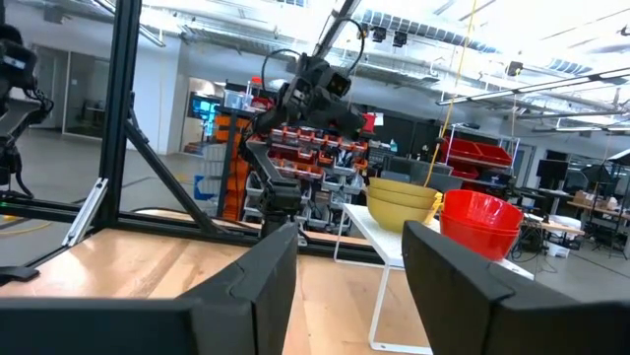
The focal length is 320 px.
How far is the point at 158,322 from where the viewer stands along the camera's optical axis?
35 mm

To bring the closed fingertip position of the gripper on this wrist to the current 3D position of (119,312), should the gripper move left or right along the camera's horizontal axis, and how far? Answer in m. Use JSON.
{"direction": "left", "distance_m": 0.032}

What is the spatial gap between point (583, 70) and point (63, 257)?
6.295m

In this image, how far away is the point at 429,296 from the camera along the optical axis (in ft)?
0.277

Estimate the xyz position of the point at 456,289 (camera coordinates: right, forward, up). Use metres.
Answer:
(0.032, 0.071, -0.025)

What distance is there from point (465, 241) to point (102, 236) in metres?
0.694

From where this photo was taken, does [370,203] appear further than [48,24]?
No

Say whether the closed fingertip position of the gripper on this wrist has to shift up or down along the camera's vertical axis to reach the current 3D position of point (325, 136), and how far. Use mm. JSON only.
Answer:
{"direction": "up", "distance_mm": 373}

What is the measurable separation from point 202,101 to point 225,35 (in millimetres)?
1156

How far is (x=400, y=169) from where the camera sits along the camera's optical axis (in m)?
2.900

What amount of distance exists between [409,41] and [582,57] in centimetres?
244.2

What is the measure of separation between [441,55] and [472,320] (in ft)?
19.111

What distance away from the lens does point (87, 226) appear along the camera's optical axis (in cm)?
64.0

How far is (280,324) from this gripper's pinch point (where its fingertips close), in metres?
0.040

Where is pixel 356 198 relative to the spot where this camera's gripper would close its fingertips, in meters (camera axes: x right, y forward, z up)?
(0.339, 2.562, -0.137)

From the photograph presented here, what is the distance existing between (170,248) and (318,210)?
2139 millimetres

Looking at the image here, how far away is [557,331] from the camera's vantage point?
45 millimetres

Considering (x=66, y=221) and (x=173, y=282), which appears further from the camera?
(x=66, y=221)

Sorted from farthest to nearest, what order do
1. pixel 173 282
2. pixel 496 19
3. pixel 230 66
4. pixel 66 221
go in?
pixel 230 66 > pixel 496 19 > pixel 66 221 > pixel 173 282

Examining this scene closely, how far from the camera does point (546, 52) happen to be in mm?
4605

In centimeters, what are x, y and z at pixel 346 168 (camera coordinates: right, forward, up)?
(25.5, 255.9, 9.7)

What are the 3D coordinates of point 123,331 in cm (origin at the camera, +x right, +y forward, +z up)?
(-2.2, 3.6, -1.7)

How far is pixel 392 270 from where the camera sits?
0.756 meters

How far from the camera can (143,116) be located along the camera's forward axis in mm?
5196

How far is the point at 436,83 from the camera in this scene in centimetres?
531.1

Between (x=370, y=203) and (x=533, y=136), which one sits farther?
(x=533, y=136)

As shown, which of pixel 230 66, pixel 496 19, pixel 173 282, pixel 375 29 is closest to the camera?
pixel 173 282
